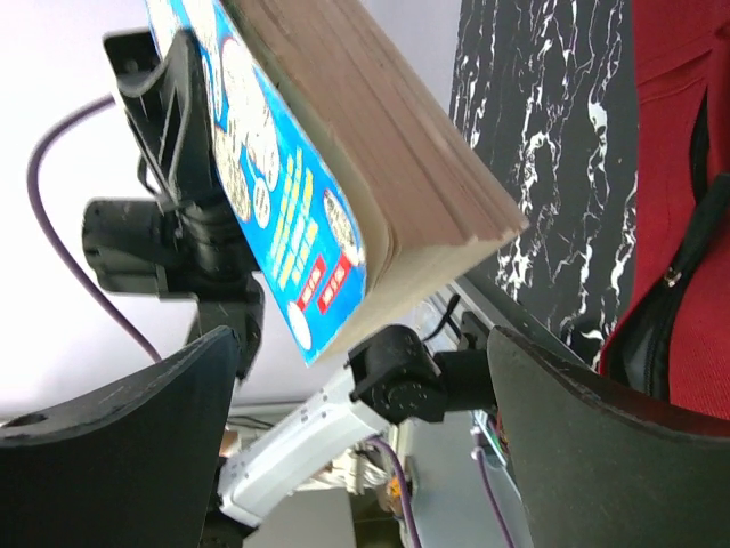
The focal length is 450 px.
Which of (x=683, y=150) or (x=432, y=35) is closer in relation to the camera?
(x=683, y=150)

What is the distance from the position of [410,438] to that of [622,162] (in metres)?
0.662

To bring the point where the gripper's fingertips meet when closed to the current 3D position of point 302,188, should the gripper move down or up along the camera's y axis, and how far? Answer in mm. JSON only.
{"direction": "up", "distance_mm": 46}

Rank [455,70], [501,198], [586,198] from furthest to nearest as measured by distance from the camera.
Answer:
[455,70] → [586,198] → [501,198]

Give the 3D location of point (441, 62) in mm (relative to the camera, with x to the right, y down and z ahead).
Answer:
(99, -296, 607)

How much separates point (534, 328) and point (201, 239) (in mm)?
292

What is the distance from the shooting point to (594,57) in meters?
0.320

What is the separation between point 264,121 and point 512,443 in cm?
12.3

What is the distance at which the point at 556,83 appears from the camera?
0.368 metres

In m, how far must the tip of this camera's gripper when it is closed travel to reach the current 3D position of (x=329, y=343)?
0.024

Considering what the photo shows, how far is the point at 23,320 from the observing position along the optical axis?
65.6 centimetres

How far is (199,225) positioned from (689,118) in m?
0.279

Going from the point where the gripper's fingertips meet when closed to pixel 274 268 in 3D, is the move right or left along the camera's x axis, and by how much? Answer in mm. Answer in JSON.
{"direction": "left", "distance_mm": 40}

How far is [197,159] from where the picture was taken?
0.737ft

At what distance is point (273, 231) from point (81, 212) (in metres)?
0.548

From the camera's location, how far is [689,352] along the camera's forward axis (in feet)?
0.583

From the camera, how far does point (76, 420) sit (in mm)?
73

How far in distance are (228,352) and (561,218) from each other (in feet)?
1.017

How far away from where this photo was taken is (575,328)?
345mm

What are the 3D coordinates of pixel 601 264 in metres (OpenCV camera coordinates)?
(0.164, -0.010, 0.315)

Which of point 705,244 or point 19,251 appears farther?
point 19,251

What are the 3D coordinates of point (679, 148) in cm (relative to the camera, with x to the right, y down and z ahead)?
(14.7, -6.2, 21.0)

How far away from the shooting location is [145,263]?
0.312 m

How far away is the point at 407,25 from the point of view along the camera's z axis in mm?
587

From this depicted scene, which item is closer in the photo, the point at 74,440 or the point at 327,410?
the point at 74,440

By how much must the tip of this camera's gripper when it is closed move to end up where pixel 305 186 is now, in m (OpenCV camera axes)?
(-0.017, -0.047, -0.017)

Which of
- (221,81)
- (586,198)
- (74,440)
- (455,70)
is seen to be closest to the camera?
(74,440)
